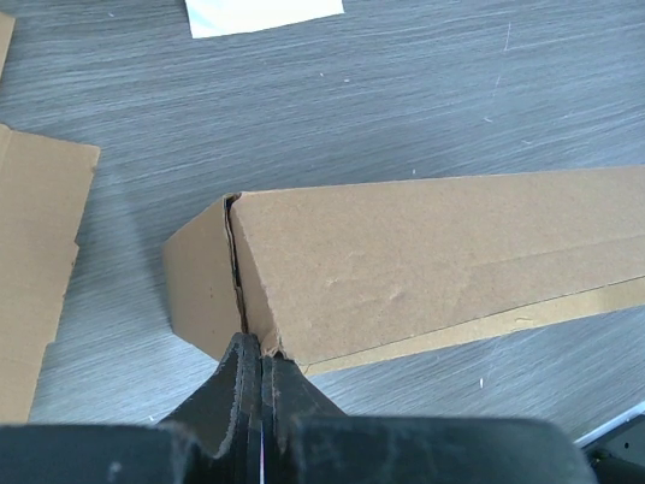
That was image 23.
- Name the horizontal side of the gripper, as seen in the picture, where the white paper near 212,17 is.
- Left.
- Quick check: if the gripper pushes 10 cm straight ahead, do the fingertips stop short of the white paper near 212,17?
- Yep.
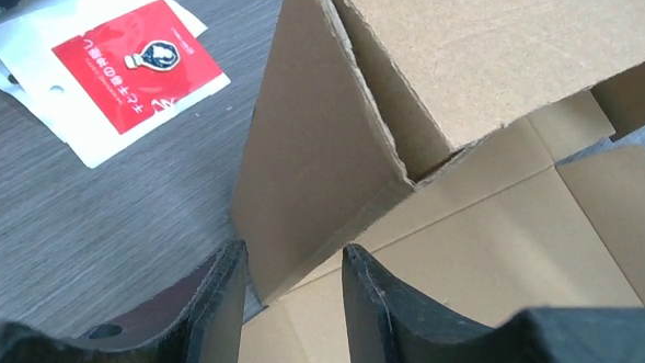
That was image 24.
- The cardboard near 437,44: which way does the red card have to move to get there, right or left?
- Right.
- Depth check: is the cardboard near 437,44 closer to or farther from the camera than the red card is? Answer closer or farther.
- Closer.
